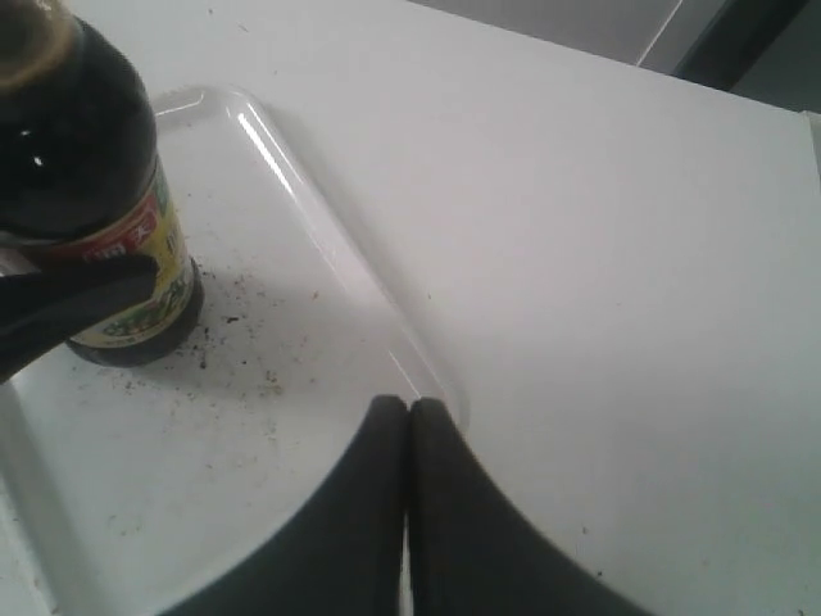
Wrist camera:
Project the fingertip-to-bottle vector onto the approach axis: how long is it?
Answer:
~7.9 centimeters
Where do I need to move, side to side and up and down, to be pointing at the bottle?
Answer:
left: 9.1 centimeters and up: 3.3 centimeters
I need the approach-axis distance from the fingertips to the tray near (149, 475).
Answer:
~13.6 centimeters
How far apart sideways are the gripper tips and the tray, and in what direction?
Answer:
left: 11.3 centimeters
